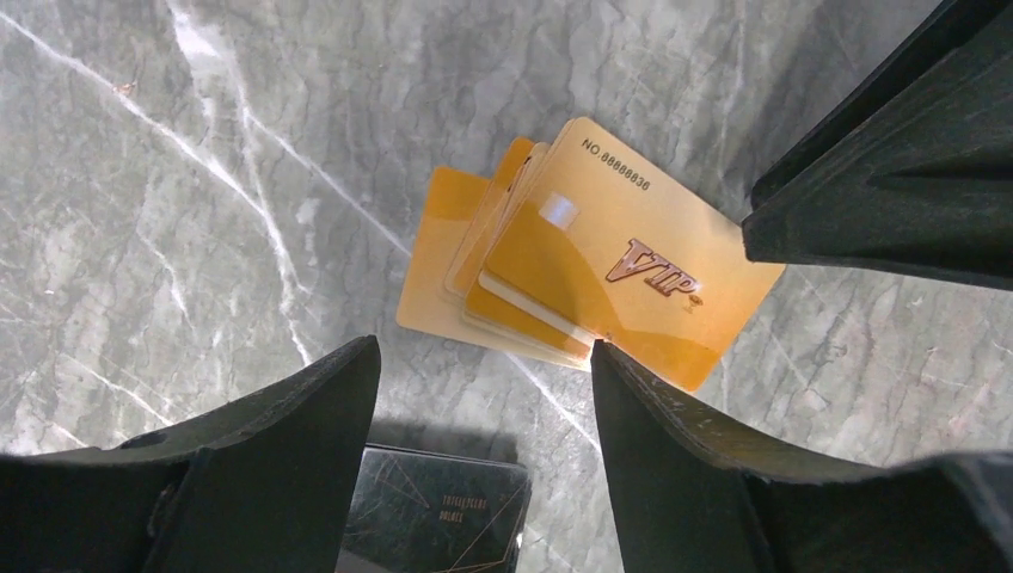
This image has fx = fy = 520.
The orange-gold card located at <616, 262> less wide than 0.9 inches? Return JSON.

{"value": false}

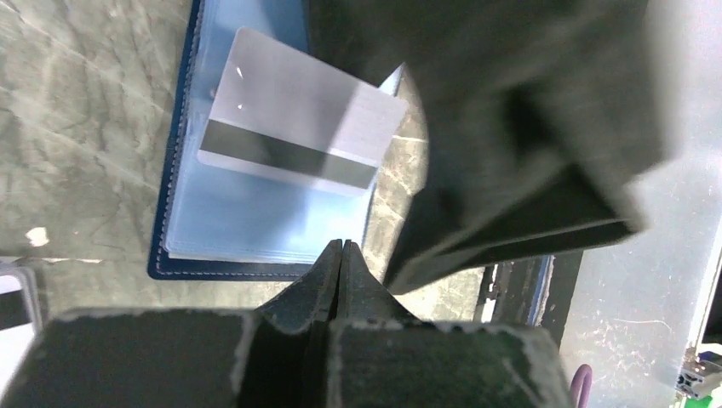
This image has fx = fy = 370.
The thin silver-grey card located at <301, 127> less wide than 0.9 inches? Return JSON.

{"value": false}

